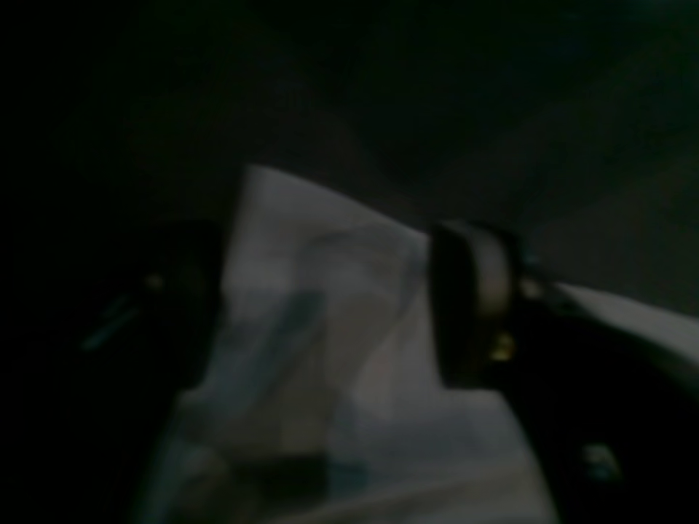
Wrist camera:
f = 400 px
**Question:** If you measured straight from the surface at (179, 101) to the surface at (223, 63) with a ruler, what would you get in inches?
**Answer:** 0.7 inches.

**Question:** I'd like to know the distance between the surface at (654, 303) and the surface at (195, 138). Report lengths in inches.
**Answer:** 8.1 inches.

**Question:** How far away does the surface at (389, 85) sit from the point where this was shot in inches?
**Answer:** 5.4 inches.

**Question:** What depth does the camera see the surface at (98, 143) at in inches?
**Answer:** 4.3 inches.

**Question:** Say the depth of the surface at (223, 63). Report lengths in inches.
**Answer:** 4.7 inches.

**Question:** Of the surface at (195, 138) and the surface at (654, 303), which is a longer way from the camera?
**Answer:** The surface at (654, 303).

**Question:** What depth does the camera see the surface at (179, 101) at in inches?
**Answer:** 4.6 inches.

